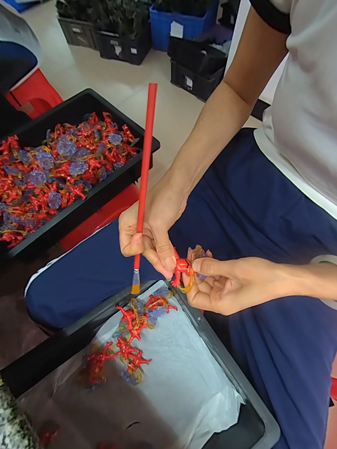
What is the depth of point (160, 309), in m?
0.41
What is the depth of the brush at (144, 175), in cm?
23.5
